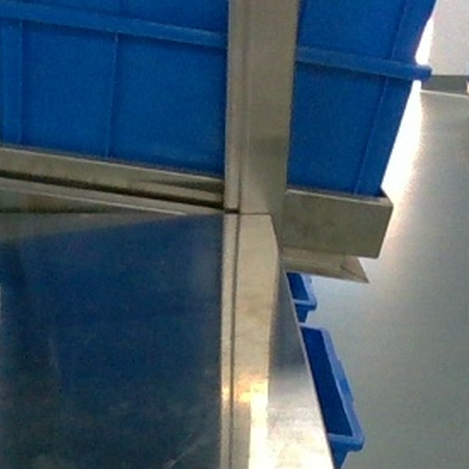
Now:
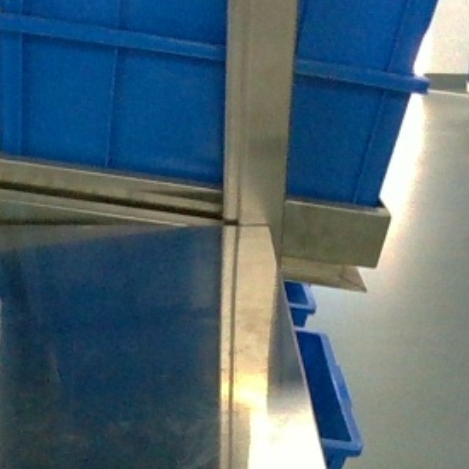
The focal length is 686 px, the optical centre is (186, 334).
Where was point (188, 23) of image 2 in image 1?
[189, 10]
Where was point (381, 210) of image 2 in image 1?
[382, 200]
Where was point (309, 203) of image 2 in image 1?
[310, 193]
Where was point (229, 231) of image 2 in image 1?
[230, 219]
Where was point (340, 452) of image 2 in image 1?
[341, 446]
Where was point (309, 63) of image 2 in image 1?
[310, 51]
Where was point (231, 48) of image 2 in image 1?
[232, 36]
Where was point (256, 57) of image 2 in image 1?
[258, 43]
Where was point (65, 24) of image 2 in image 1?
[66, 11]
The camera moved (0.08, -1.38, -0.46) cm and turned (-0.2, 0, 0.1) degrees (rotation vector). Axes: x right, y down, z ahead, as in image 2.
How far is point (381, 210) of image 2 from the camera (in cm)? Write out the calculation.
Match in image 1: (382, 200)
Lens distortion: small
With the camera's turn undone = (382, 200) rotated by (0.2, 0, -0.1) degrees = (382, 197)
Shift in y = 197 − 210 = -13 px
Pixels from centre = 197 − 334 = -137 px
Depth = (focal length × move down − pixels from centre × move ahead) ÷ shift = (686 × (-1.38) − (-137) × (-0.46)) ÷ (-13) = (-946.68 − 63.02) ÷ (-13) = -1009.7 ÷ (-13) = 77.7 cm
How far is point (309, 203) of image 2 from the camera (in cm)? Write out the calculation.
Match in image 1: (310, 193)
Lens distortion: small
With the camera's turn undone = (310, 193) rotated by (0.2, 0, -0.1) degrees = (310, 190)
Shift in y = 190 − 203 = -13 px
Pixels from centre = 190 − 334 = -144 px
Depth = (focal length × move down − pixels from centre × move ahead) ÷ shift = (686 × (-1.38) − (-144) × (-0.46)) ÷ (-13) = (-946.68 − 66.24) ÷ (-13) = -1012.92 ÷ (-13) = 77.9 cm
